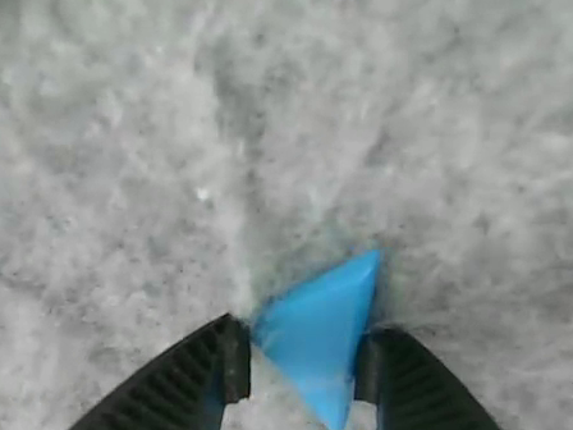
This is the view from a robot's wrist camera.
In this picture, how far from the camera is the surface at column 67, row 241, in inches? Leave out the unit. 5.0
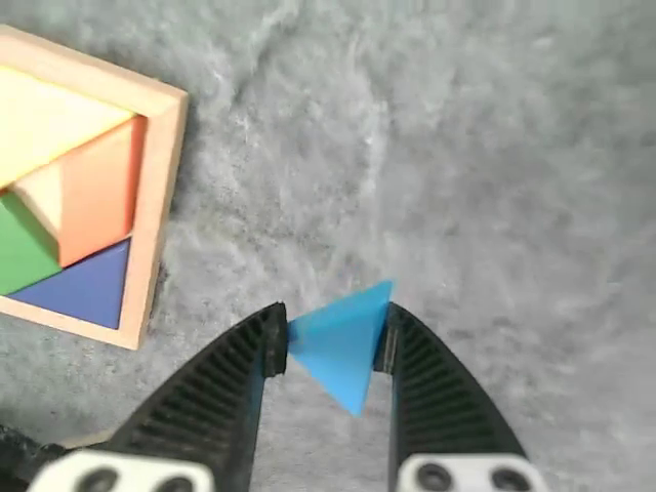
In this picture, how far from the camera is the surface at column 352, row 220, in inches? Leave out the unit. 7.6
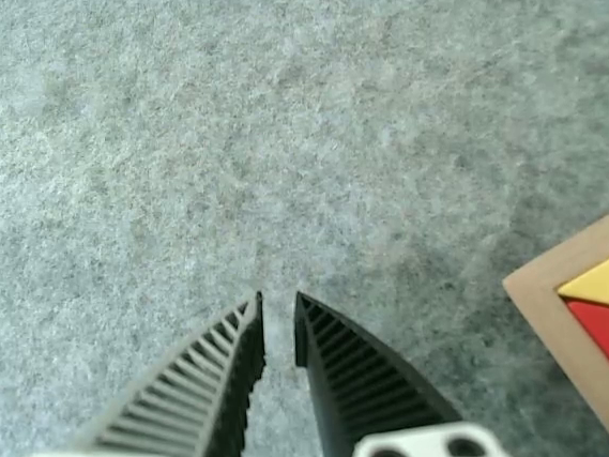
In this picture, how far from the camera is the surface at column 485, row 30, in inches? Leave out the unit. 6.3
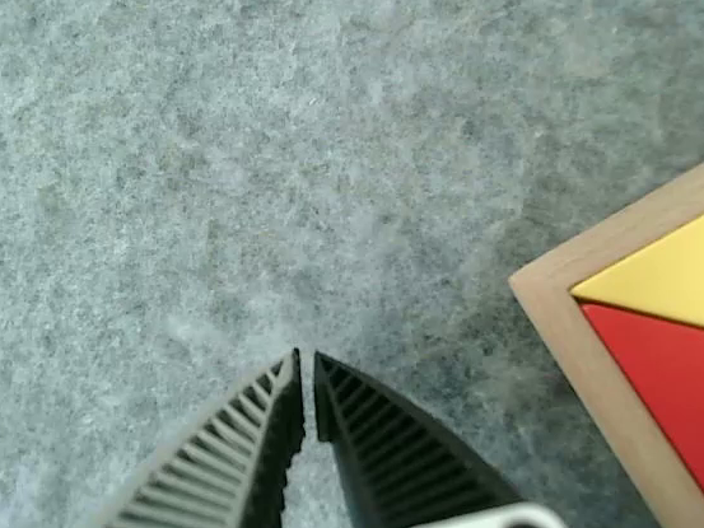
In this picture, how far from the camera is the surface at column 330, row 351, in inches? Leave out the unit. 6.3
